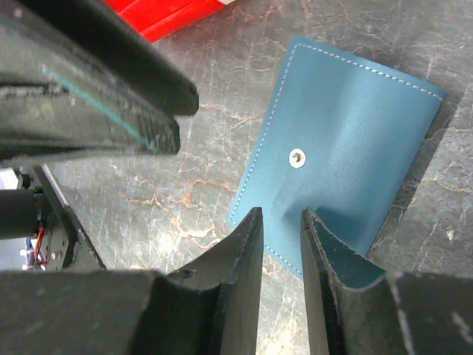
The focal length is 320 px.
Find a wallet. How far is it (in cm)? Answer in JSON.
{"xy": [351, 110], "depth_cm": 13.9}
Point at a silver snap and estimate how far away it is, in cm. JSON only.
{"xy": [296, 155], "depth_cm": 15.6}
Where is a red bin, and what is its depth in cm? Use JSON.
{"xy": [156, 15], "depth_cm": 20.8}
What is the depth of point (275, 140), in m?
0.16
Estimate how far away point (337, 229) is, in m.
0.15
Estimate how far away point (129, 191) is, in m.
0.30
